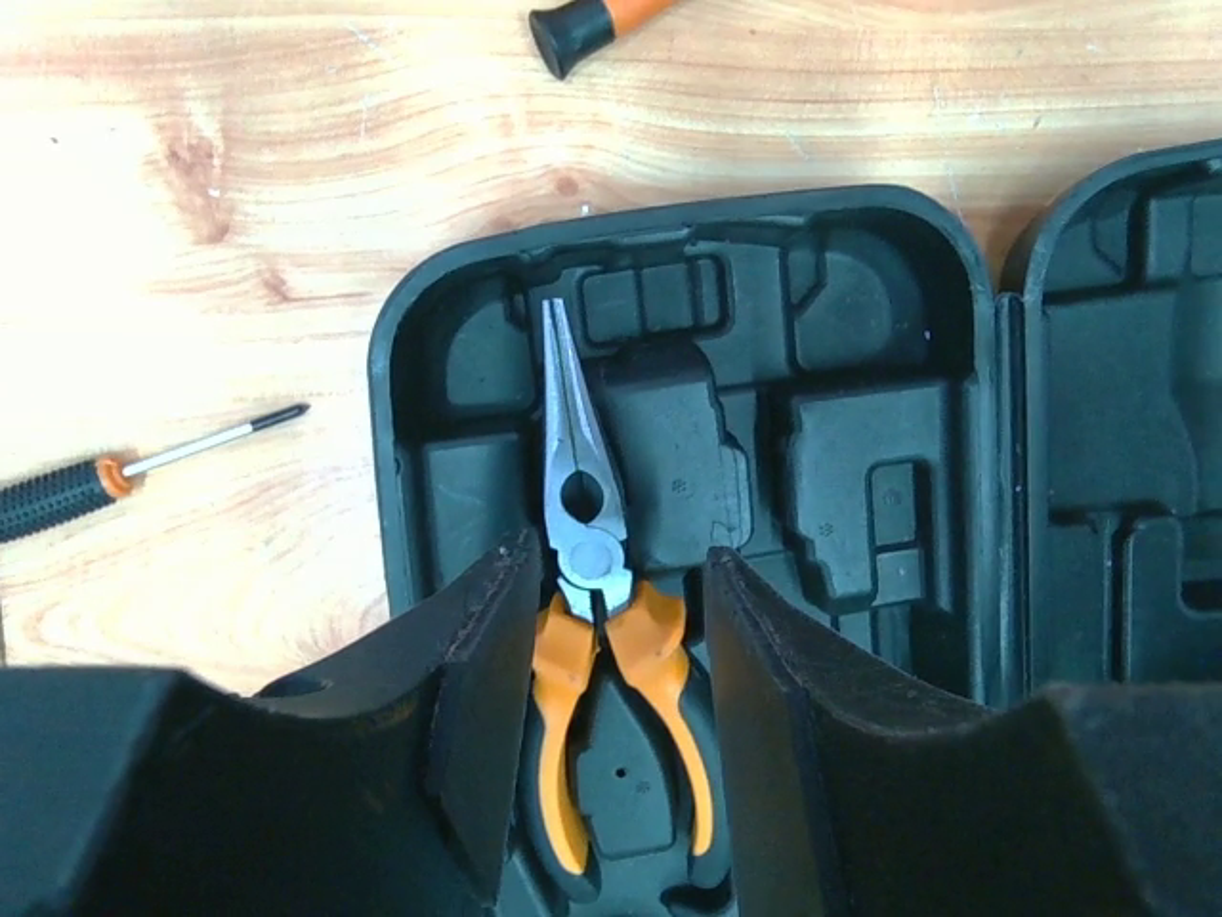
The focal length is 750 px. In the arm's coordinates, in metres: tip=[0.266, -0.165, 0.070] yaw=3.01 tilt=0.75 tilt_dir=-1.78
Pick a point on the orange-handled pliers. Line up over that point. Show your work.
Orange-handled pliers: at (585, 507)
Where the gripper would land: (613, 534)
Gap right in the picture ≈ -0.007 m
Gap up in the picture ≈ 0.006 m
Picture right, in the arm's axes = (cos(yaw), sin(yaw)) = (cos(3.01), sin(3.01)) = (-0.991, 0.131)
Picture up, in the arm's axes = (-sin(yaw), cos(yaw)) = (-0.131, -0.991)
Move = gap right × picture right + gap up × picture up = -0.007 × (-0.991, 0.131) + 0.006 × (-0.131, -0.991) = (0.006, -0.007) m
Target = tip + move = (0.266, -0.165) + (0.006, -0.007) = (0.272, -0.172) m
Distance to move = √(0.006² + (-0.007)²) = 0.009 m
Lined up before the move (within 0.02 m)? 0.009 < 0.02, so yes
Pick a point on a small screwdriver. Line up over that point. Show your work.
Small screwdriver: at (115, 478)
Where the gripper would land: (613, 534)
Gap right in the picture ≈ -0.124 m
Gap up in the picture ≈ 0.008 m
Picture right, in the arm's axes = (cos(yaw), sin(yaw)) = (cos(3.01), sin(3.01)) = (-0.991, 0.131)
Picture up, in the arm's axes = (-sin(yaw), cos(yaw)) = (-0.131, -0.991)
Move = gap right × picture right + gap up × picture up = -0.124 × (-0.991, 0.131) + 0.008 × (-0.131, -0.991) = (0.122, -0.024) m
Target = tip + move = (0.266, -0.165) + (0.122, -0.024) = (0.388, -0.189) m
Distance to move = √(0.122² + (-0.024)²) = 0.124 m
Lined up before the move (within 0.02 m)? 0.124 ≥ 0.02, so no
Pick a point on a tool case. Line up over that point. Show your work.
Tool case: at (392, 383)
Where the gripper would land: (613, 534)
Gap right in the picture ≈ -0.049 m
Gap up in the picture ≈ 0.034 m
Picture right, in the arm's axes = (cos(yaw), sin(yaw)) = (cos(3.01), sin(3.01)) = (-0.991, 0.131)
Picture up, in the arm's axes = (-sin(yaw), cos(yaw)) = (-0.131, -0.991)
Move = gap right × picture right + gap up × picture up = -0.049 × (-0.991, 0.131) + 0.034 × (-0.131, -0.991) = (0.044, -0.040) m
Target = tip + move = (0.266, -0.165) + (0.044, -0.040) = (0.310, -0.205) m
Distance to move = √(0.044² + (-0.040)²) = 0.059 m
Lined up before the move (within 0.02 m)? 0.059 ≥ 0.02, so no
